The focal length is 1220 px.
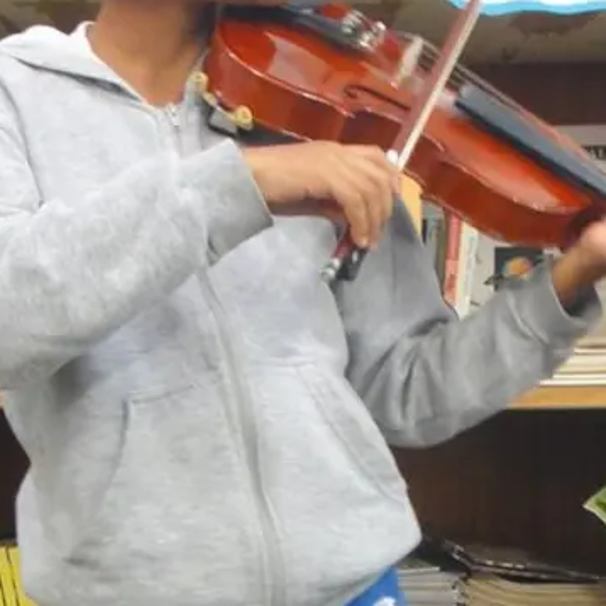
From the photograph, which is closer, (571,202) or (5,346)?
(5,346)

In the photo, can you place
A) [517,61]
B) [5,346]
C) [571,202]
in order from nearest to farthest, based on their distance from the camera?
[5,346] < [571,202] < [517,61]

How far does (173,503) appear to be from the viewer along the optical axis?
2.26 ft

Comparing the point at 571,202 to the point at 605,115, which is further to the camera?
the point at 605,115

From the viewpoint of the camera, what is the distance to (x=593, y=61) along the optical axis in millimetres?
1349

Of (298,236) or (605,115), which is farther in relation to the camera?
(605,115)

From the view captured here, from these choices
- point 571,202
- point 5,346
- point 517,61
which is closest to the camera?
point 5,346

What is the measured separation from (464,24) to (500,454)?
76 cm

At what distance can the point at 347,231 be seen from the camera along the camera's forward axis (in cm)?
62

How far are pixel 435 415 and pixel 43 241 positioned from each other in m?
0.32

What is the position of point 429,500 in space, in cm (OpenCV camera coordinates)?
(14, 22, 140)

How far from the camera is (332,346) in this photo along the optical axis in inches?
29.8

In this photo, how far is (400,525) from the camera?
29.6 inches

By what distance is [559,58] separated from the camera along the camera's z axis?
133cm

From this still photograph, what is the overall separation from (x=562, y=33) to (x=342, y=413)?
2.06 feet

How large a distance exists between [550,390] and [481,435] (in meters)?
0.29

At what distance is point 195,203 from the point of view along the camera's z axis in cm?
59

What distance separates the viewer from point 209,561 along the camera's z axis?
0.69 metres

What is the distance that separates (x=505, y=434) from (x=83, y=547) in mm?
779

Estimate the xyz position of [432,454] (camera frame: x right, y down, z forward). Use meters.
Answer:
(0.15, 0.17, 1.40)

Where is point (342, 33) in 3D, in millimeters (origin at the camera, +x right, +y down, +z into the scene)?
(25, -166, 746)

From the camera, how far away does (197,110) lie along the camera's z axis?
0.74 meters

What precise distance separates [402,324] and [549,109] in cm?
63
